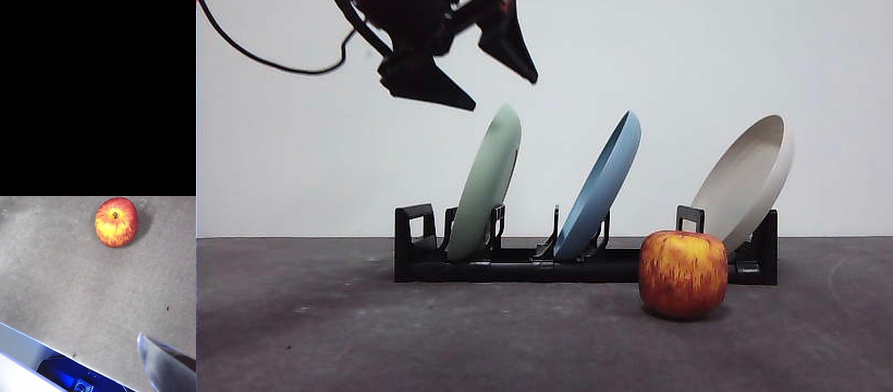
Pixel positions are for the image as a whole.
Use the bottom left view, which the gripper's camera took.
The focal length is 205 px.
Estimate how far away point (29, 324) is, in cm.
38.9
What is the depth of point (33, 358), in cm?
121.9
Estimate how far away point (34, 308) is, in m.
0.396
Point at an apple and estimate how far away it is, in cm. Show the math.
Position in the image: (116, 221)
Opposite edges: (95, 226), (138, 218)
Span in the image = √((138 - 95)² + (226 - 218)²) = 44 px
Actual span ≈ 6.6 cm
Depth = focal length × actual span / span in the image = 205 × 6.6 / 44 = 30.8 cm
